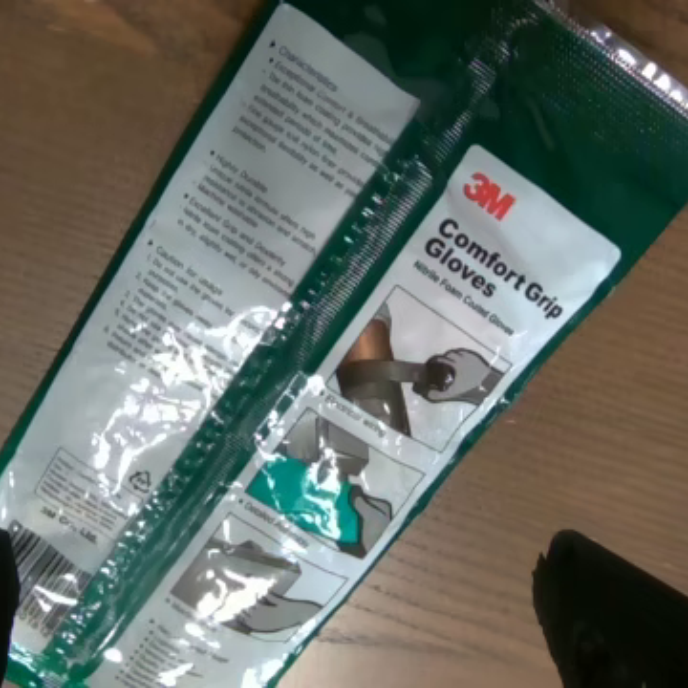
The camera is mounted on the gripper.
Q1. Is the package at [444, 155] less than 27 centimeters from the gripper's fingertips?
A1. Yep

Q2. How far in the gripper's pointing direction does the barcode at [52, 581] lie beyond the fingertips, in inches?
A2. 3.6 inches

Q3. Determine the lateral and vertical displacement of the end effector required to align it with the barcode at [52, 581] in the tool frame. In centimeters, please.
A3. Left 7.9 centimeters, down 10.3 centimeters

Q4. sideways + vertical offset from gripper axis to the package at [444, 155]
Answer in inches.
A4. Right 2.0 inches, up 1.7 inches

